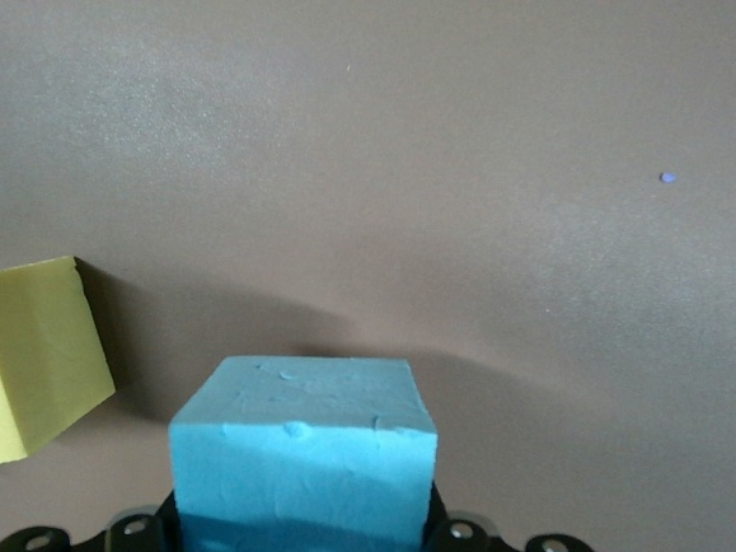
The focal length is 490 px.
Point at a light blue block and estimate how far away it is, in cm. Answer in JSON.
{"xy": [303, 457], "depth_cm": 11.1}
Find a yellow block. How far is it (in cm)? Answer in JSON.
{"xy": [20, 369], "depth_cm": 17.0}
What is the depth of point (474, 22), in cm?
18.3
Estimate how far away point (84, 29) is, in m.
0.192
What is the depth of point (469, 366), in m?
0.212
